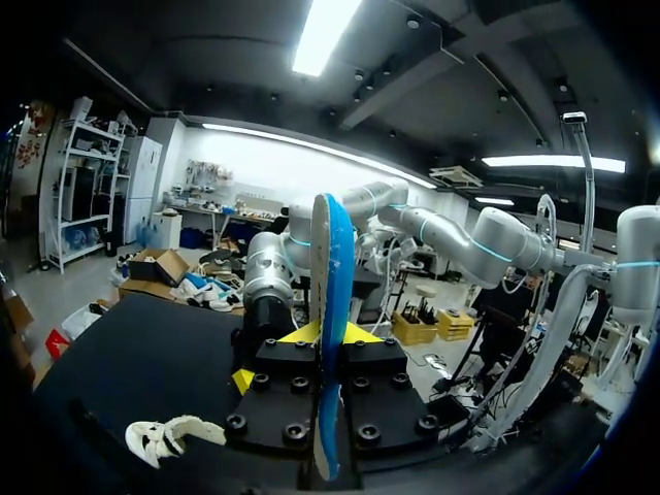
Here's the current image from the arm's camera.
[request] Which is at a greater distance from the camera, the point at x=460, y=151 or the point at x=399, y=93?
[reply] Of the two, the point at x=460, y=151 and the point at x=399, y=93, the farther is the point at x=460, y=151.
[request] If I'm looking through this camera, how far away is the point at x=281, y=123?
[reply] The camera sees the point at x=281, y=123 at a depth of 3.92 m.
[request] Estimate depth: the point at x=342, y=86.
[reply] The estimated depth of the point at x=342, y=86 from the camera is 2.99 m.
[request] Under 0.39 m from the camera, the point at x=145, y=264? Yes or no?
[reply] no
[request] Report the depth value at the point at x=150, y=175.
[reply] By my estimate, the point at x=150, y=175 is 2.87 m from the camera.
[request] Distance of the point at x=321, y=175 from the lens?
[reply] The image puts the point at x=321, y=175 at a depth of 4.73 m.
